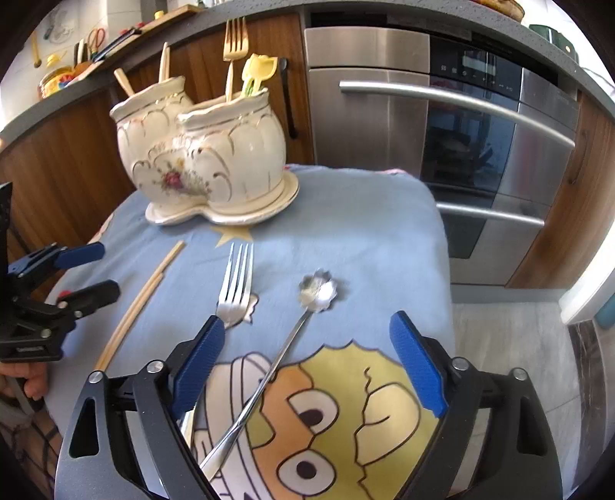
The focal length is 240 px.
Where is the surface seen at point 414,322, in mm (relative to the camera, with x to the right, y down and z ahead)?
(67, 43, 135)

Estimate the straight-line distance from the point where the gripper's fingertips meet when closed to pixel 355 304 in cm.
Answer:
3.7

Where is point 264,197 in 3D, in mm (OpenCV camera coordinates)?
(-38, -49, 199)

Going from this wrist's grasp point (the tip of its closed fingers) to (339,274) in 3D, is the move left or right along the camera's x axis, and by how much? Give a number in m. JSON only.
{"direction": "right", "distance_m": 0.021}

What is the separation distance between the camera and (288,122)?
0.362 meters

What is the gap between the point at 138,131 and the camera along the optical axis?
0.475ft

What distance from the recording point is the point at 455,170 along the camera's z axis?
0.373 meters

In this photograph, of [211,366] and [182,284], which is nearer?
[211,366]

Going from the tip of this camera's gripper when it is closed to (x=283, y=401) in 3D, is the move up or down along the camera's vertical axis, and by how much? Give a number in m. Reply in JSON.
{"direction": "down", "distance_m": 0.043}

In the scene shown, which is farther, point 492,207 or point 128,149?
point 492,207

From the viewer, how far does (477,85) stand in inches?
9.50

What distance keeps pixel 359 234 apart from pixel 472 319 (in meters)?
0.706

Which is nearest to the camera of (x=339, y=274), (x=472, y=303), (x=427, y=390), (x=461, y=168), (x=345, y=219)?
(x=427, y=390)

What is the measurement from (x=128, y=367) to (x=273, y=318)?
121mm

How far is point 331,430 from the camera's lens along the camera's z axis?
0.317ft

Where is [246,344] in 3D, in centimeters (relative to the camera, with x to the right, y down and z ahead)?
(-3.8, 5.7, 13.8)

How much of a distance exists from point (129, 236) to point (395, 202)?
0.309 metres

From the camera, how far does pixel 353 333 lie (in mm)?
136

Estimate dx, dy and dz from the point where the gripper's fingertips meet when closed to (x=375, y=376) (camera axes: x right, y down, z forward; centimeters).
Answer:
(3.6, 3.1, -1.4)

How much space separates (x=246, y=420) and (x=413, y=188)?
0.862ft

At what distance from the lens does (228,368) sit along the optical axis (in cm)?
12.6

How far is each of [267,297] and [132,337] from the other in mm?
118

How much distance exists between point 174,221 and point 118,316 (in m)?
0.112

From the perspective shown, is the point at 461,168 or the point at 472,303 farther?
the point at 472,303

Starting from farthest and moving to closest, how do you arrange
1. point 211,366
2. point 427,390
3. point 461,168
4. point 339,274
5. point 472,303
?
point 472,303 → point 461,168 → point 339,274 → point 211,366 → point 427,390

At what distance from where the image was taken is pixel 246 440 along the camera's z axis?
9.4 cm

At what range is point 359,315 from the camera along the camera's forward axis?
0.473 ft
